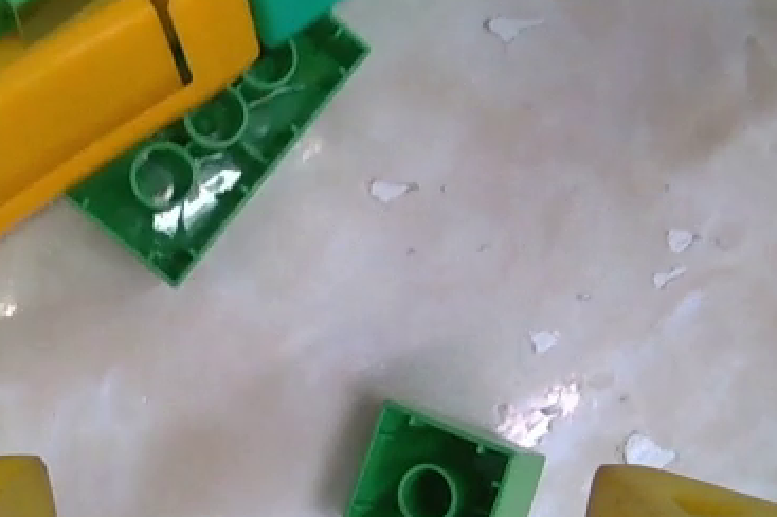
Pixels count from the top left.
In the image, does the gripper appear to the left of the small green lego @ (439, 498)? Yes.
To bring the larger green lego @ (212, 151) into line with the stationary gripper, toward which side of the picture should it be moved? Right.
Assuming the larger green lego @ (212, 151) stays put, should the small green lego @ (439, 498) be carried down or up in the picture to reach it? Up.
